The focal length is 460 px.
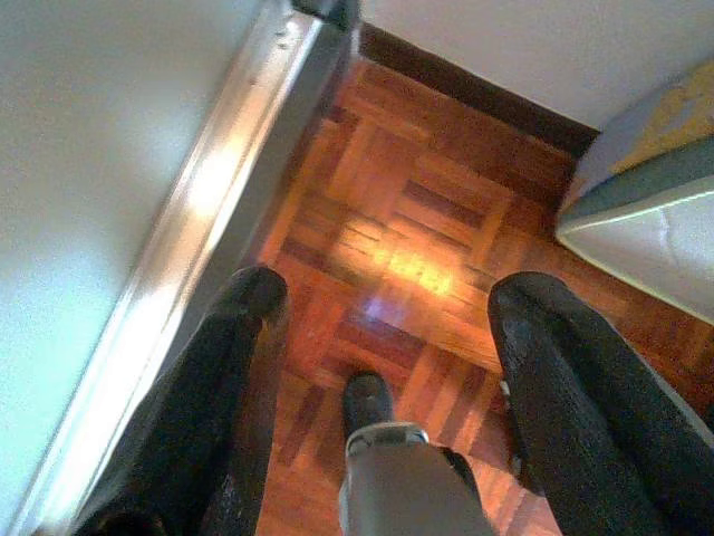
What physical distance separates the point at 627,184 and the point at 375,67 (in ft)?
1.321

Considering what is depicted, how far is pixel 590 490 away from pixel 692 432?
0.051 feet

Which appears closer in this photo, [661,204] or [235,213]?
[661,204]

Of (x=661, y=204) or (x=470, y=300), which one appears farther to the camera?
(x=470, y=300)

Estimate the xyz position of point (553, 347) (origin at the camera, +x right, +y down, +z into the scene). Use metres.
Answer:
(0.031, 0.013, 0.073)

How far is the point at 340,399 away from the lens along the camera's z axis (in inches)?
26.37

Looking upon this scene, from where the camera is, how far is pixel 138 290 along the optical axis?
0.543 m

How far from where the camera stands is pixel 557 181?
67.4 cm

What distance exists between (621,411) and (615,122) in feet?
1.900

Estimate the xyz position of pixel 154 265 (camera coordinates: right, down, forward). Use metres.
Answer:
(-0.248, -0.003, 0.547)

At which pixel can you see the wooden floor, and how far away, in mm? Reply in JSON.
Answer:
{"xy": [413, 235], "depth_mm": 676}

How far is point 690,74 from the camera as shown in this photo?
1.324 ft

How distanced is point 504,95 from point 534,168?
0.120 metres

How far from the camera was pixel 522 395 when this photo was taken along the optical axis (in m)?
0.087

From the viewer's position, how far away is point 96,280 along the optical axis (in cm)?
46.1

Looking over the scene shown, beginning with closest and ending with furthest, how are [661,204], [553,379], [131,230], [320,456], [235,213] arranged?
[553,379] → [661,204] → [131,230] → [235,213] → [320,456]

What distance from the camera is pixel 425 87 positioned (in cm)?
67.6

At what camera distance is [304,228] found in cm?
67.2
